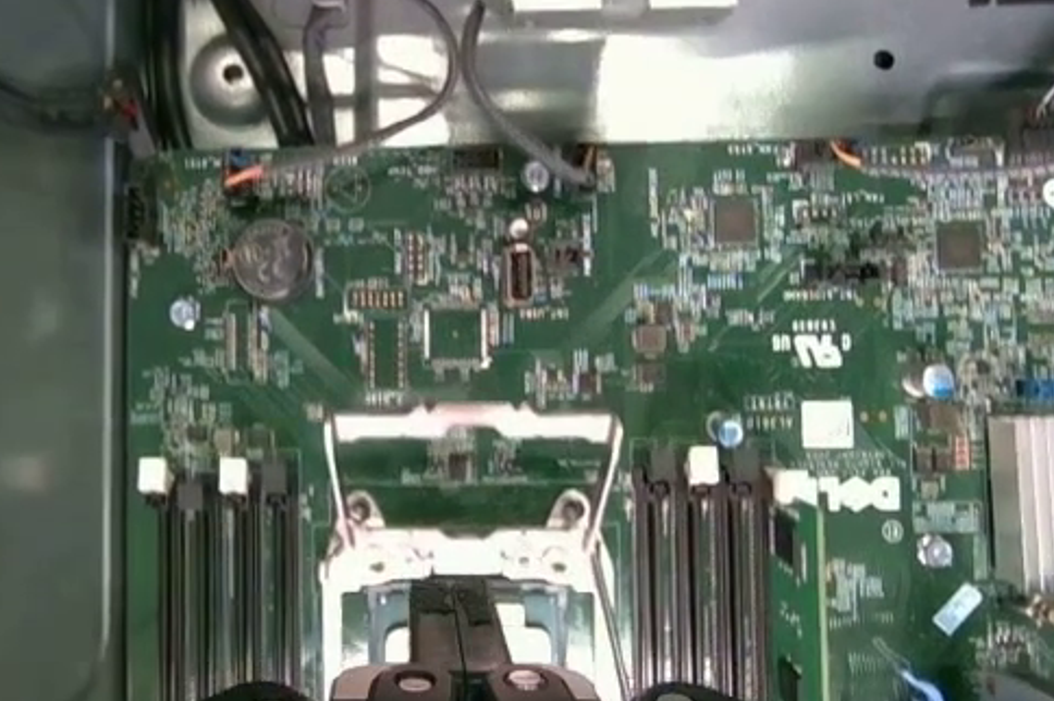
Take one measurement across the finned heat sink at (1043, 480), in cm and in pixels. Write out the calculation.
True size ~ 4.4 cm
Edge pixels: (1043, 416), (1043, 593)
Size in the image = 593 - 416 = 177 px
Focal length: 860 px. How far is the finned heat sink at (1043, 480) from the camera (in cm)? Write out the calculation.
Distance = focal length * true size / size in the image = 860 * 4.4 / 177 = 21.4 cm
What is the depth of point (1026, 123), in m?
0.221
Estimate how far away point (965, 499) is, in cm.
22.0
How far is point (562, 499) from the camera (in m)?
0.224
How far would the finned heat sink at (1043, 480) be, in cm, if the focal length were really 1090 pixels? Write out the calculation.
Distance = focal length * true size / size in the image = 1090 * 4.4 / 177 = 27.1 cm
